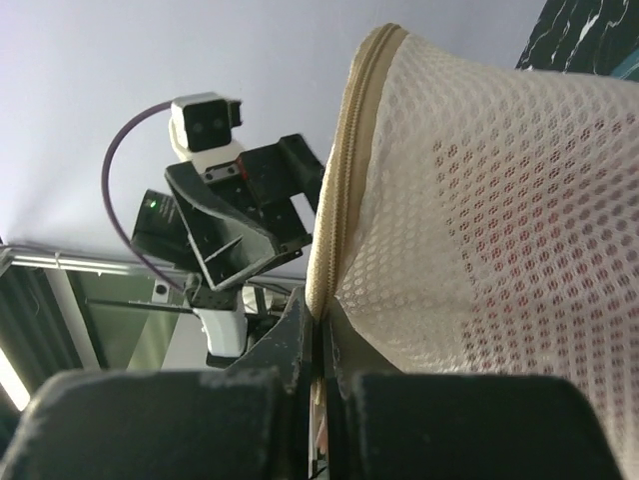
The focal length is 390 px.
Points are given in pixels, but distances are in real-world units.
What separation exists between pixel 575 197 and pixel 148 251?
0.35 m

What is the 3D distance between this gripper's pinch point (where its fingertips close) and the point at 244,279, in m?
0.15

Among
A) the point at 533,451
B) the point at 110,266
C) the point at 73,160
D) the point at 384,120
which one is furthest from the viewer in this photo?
the point at 110,266

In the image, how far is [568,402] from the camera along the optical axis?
34 mm

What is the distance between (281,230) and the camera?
1.092 ft

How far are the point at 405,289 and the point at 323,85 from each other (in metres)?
0.58

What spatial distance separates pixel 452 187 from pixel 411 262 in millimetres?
31

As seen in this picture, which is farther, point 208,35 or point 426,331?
point 208,35

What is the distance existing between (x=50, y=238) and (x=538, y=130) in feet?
3.27

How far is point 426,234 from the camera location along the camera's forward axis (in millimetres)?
139

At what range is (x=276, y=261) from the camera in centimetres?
31.0

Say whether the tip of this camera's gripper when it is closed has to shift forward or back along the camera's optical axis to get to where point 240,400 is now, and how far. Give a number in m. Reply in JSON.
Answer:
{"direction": "back", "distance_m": 0.110}

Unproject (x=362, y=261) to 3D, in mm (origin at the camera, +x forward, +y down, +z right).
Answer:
(136, 6, 14)

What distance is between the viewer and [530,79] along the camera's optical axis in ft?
0.49

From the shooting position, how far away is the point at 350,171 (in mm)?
132

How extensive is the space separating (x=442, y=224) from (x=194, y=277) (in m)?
0.34

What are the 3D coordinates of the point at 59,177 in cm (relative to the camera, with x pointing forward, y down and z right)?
(75.6, -13.0, -51.6)

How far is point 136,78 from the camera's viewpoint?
635 millimetres

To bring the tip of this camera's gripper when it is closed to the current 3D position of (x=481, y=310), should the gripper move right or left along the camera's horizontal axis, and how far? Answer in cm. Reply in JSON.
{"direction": "right", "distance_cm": 5.9}

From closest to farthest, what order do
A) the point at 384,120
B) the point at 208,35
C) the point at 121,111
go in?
1. the point at 384,120
2. the point at 208,35
3. the point at 121,111

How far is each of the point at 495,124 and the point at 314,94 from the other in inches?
22.34

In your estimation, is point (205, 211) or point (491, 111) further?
point (205, 211)

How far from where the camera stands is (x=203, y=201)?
27.7 cm

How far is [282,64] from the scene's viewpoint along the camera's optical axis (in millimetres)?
629

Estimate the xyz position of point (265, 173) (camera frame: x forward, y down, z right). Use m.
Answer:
(0.335, -0.060, -0.050)

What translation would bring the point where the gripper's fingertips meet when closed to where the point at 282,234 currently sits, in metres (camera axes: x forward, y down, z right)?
(0.183, -0.028, -0.033)

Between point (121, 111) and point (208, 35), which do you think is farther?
point (121, 111)
